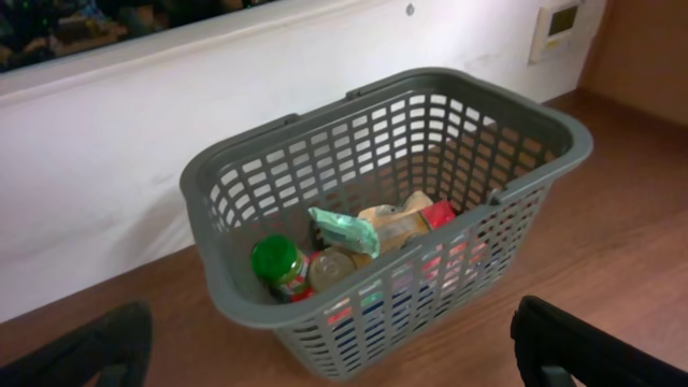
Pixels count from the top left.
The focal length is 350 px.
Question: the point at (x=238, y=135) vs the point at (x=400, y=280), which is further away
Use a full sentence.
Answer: Ranking the point at (x=238, y=135) and the point at (x=400, y=280) by depth, the farther comes out as the point at (x=238, y=135).

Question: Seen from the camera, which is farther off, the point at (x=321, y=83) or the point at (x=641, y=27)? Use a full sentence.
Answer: When the point at (x=321, y=83) and the point at (x=641, y=27) are compared by camera distance, the farther is the point at (x=641, y=27).

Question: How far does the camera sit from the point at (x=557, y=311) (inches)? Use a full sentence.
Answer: The point at (x=557, y=311) has a depth from the camera of 3.3 inches.

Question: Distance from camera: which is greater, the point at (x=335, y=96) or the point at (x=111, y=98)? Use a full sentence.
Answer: Comparing the point at (x=335, y=96) with the point at (x=111, y=98), the object at greater depth is the point at (x=335, y=96).

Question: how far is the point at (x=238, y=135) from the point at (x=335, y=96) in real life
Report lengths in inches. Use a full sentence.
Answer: The estimated distance from the point at (x=238, y=135) to the point at (x=335, y=96) is 10.1 inches.

